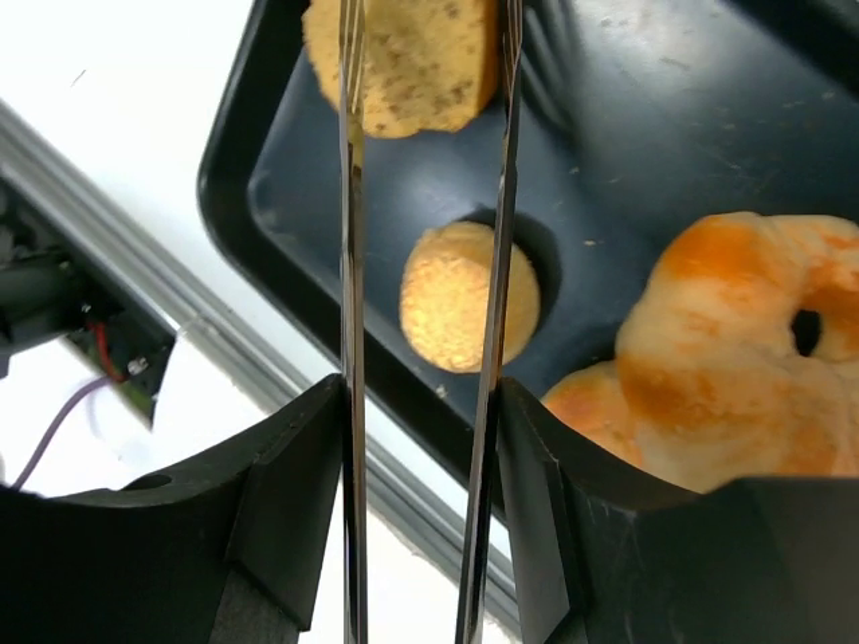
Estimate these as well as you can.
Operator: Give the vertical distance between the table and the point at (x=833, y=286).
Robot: around 1.9 cm
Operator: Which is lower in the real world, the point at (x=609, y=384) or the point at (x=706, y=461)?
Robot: the point at (x=609, y=384)
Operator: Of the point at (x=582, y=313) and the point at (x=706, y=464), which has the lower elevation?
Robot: the point at (x=582, y=313)
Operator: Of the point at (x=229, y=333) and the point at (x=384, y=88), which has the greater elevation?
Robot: the point at (x=384, y=88)
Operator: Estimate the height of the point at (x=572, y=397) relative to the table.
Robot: around 2.8 cm
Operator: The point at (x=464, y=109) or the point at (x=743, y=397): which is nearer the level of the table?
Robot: the point at (x=464, y=109)
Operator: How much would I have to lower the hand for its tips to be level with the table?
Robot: around 10.8 cm
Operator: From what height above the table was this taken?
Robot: around 22.2 cm
